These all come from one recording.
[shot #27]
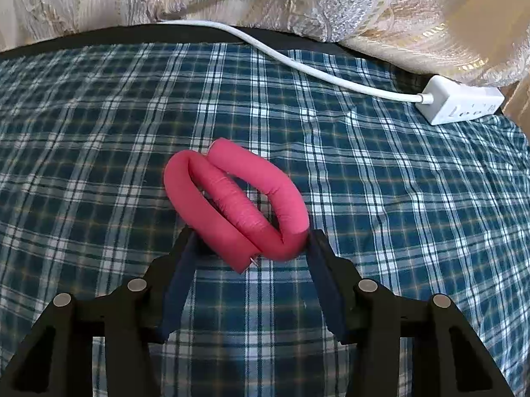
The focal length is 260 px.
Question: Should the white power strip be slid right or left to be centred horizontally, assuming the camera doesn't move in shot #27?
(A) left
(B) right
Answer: (A)

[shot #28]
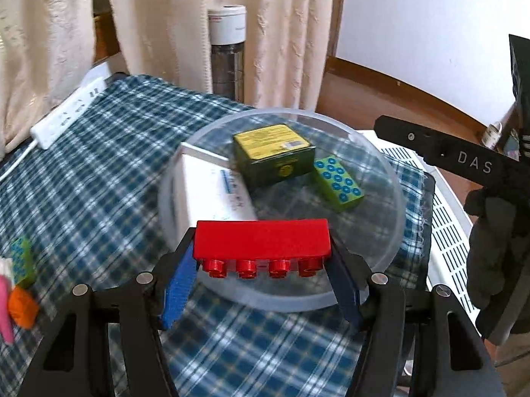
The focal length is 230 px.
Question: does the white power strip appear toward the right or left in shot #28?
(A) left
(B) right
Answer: (A)

